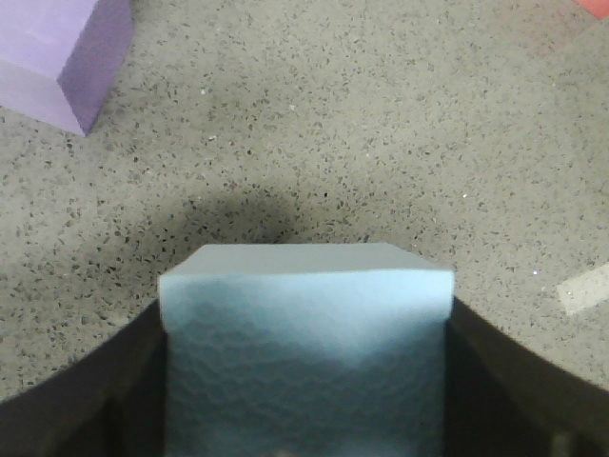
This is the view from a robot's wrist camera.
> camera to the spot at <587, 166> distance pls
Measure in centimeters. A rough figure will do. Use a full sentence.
The distance from the camera to the spot at <587, 166> is 30 centimeters.
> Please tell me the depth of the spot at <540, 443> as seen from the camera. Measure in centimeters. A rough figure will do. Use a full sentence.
The z-distance from the camera to the spot at <540, 443> is 6 centimeters.
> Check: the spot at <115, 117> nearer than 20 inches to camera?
yes
